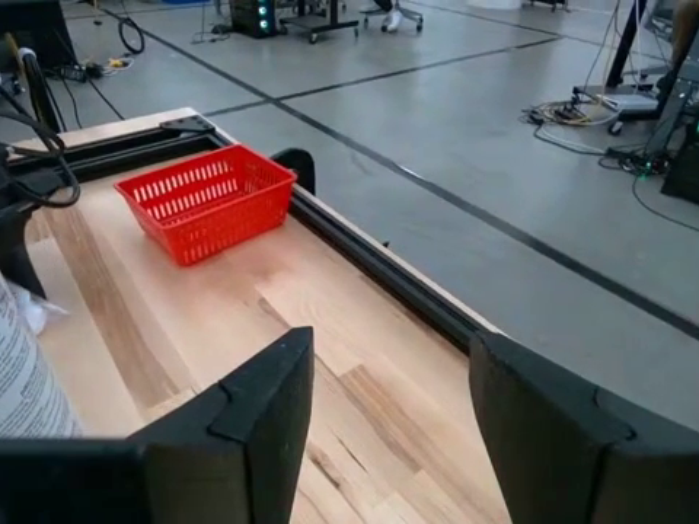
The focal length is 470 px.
distance from camera to point <508, 275>?
[1] 3.6 m
[2] 1.9 m

2

Is point <568, 398> more remote from the camera than point <536, 163>?
[1] Yes
[2] No

2

In this picture, how far from the camera is point <485, 152>?
[1] 0.6 m
[2] 1.7 m
[3] 1.0 m
[4] 2.8 m

4

If I'm looking through this camera, how far away is point <625, 179>?
[1] 2.5 m
[2] 1.7 m
[3] 3.8 m
[4] 5.6 m

1

Of point <651, 320> and point <158, 79>, which has the smaller depth?
[1] point <651, 320>
[2] point <158, 79>

1

Q: distance between point <625, 179> and point <158, 79>?
[1] 11.5 m
[2] 1.8 m
[3] 6.2 m
[4] 3.3 m

4

